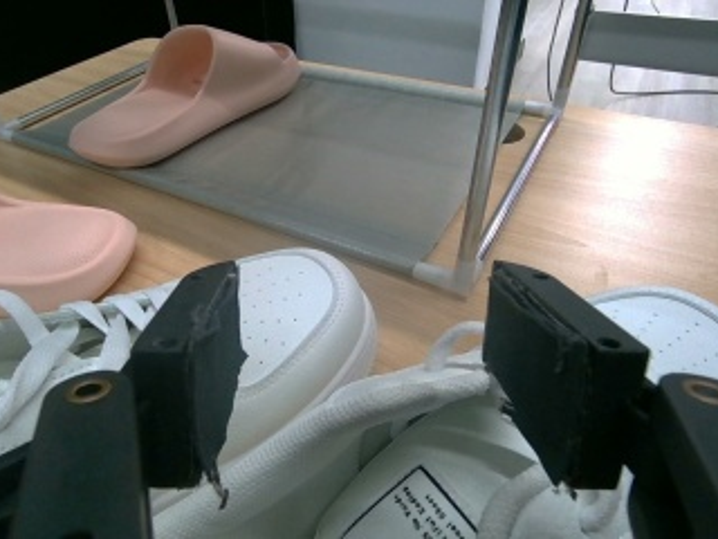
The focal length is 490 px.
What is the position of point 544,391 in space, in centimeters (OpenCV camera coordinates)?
(3.0, 2.0, 8.2)

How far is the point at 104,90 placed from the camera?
540 mm

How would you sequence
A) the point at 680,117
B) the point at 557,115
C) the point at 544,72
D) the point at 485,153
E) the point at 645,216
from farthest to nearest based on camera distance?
the point at 544,72 → the point at 680,117 → the point at 557,115 → the point at 645,216 → the point at 485,153

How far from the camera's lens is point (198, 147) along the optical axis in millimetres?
431

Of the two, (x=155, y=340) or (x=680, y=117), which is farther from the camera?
(x=680, y=117)

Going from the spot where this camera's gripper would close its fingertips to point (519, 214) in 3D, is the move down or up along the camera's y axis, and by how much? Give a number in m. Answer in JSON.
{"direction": "up", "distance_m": 0.045}

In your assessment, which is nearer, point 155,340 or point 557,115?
point 155,340

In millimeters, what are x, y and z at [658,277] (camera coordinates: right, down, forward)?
(179, 5, 305)

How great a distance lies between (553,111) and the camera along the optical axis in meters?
0.456

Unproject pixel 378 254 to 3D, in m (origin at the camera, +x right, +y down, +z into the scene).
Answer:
(0.011, -0.009, 0.313)

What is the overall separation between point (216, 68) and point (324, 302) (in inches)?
12.03

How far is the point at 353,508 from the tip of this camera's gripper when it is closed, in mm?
78

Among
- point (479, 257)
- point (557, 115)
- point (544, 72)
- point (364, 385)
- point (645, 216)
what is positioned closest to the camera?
point (364, 385)

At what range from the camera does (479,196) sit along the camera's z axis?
9.78 inches

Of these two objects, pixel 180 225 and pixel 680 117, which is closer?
pixel 180 225

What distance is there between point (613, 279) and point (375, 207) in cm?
15.9

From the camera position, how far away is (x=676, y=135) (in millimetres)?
431

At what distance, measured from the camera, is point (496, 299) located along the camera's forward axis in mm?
97

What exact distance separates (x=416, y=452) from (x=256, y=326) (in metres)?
0.082

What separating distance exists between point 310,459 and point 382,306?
0.165 m

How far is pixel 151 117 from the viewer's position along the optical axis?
0.412 meters

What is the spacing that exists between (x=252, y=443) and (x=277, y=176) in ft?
0.833

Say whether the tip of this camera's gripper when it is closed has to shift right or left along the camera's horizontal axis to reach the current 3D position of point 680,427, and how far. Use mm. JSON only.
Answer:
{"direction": "right", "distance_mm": 38}

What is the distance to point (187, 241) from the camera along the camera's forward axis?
33.5 cm

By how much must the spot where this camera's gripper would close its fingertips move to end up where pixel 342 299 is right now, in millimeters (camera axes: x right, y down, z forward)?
(-8, 7, 104)

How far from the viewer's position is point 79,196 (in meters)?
0.381

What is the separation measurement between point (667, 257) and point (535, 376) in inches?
11.26
